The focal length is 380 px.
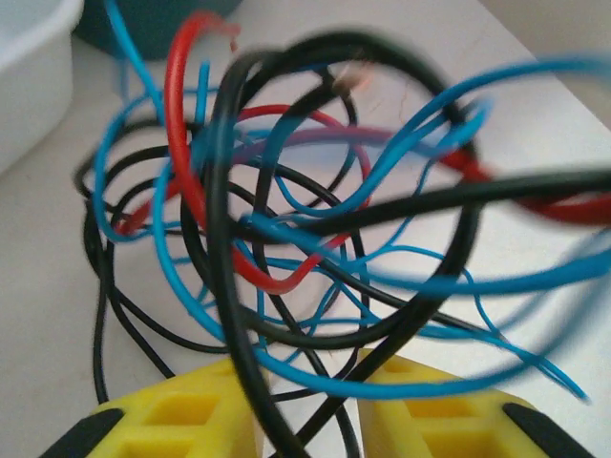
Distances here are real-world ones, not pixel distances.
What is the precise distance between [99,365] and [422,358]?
0.156 meters

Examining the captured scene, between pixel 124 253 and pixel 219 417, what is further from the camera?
pixel 124 253

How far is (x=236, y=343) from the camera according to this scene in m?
0.052

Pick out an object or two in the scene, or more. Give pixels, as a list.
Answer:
- black cable (224, 239)

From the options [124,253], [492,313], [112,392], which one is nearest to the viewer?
[112,392]

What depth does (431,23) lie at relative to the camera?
38.3 cm

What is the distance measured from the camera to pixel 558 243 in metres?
0.293

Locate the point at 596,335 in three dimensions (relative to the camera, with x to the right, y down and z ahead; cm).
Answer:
(20.4, 7.5, 26.1)

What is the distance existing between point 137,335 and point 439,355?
0.512 ft

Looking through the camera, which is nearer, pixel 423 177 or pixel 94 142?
pixel 94 142

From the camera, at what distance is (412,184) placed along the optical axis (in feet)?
0.864

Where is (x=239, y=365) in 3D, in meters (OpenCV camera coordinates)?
(-0.009, 0.019, 0.052)

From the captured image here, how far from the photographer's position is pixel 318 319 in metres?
0.190

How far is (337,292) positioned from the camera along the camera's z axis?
20.0 cm

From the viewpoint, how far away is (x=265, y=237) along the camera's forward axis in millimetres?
62

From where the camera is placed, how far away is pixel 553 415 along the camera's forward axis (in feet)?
0.713

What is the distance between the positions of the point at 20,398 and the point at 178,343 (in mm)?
57

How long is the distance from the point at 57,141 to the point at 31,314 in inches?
3.37
